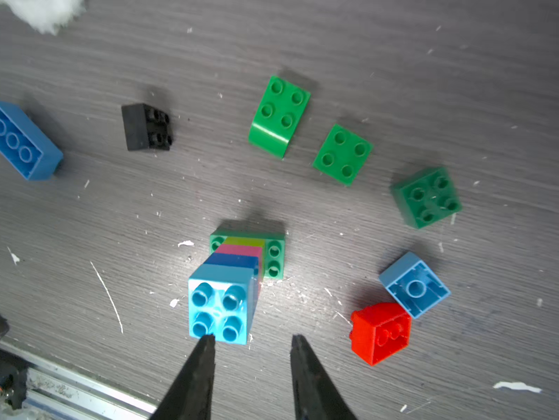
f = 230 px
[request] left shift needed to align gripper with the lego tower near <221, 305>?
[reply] yes
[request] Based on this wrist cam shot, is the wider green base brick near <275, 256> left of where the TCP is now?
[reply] no
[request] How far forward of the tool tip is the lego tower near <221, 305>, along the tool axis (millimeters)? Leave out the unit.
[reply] 24
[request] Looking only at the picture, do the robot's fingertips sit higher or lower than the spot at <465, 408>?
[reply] higher
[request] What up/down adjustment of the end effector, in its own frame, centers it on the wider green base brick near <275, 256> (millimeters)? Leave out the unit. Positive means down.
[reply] 26
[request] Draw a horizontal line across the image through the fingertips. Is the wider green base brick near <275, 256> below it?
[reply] no
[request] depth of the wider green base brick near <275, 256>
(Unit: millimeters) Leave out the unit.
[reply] 189
